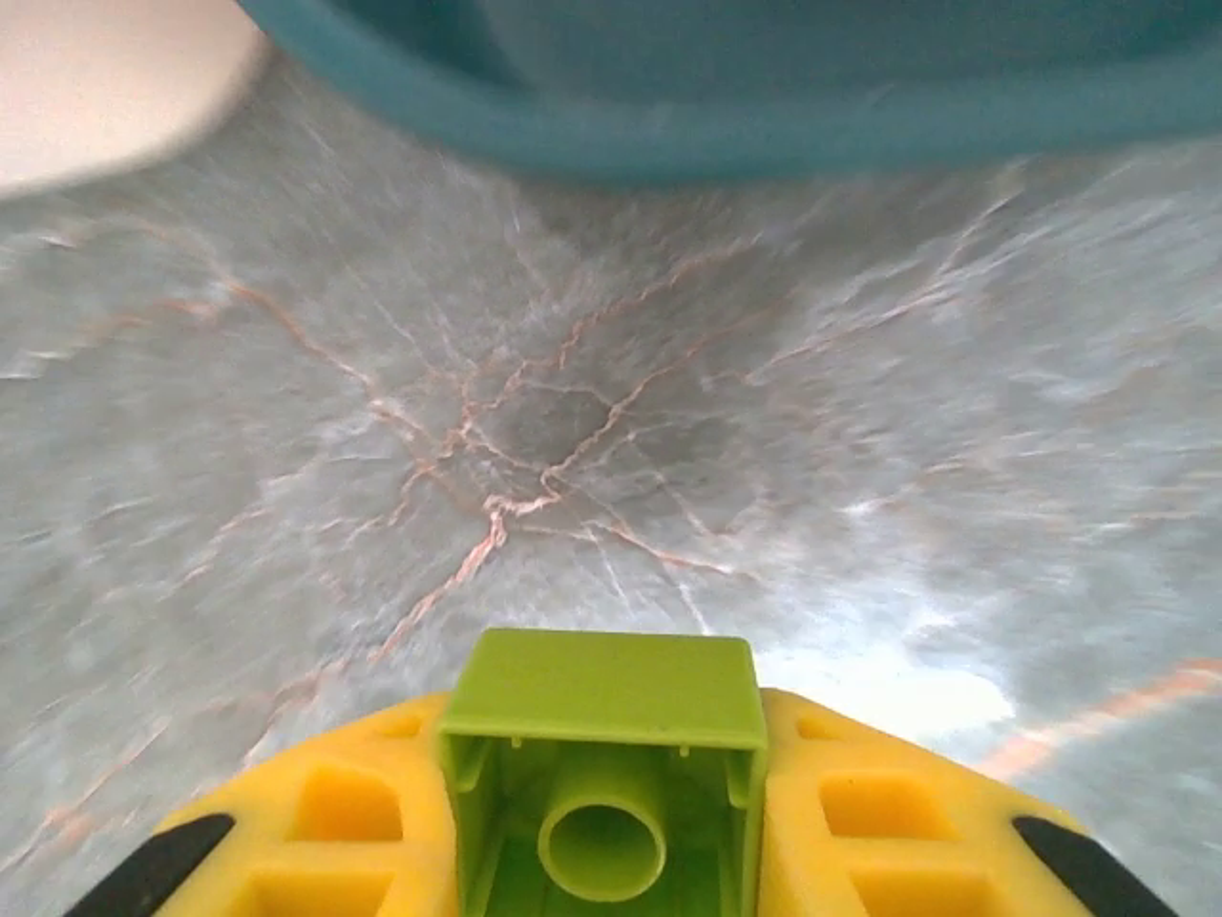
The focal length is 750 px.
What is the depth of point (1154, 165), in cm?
12.0
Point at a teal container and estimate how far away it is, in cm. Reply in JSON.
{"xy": [604, 90], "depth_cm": 12.2}
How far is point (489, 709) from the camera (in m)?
0.072
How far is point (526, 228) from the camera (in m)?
0.131
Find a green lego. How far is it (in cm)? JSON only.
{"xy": [604, 755], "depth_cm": 7.3}
